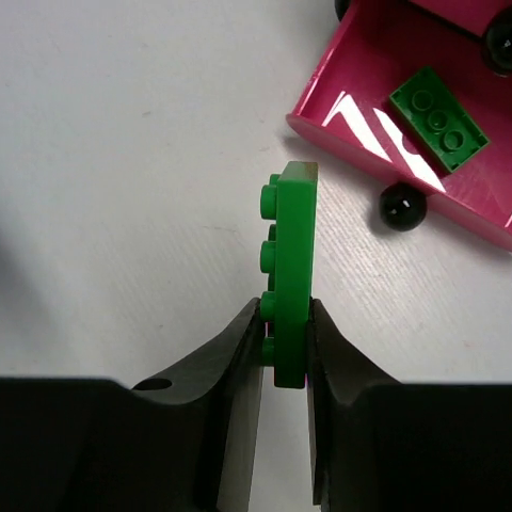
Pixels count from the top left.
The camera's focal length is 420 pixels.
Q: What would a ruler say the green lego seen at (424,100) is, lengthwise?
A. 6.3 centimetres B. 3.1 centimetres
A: A. 6.3 centimetres
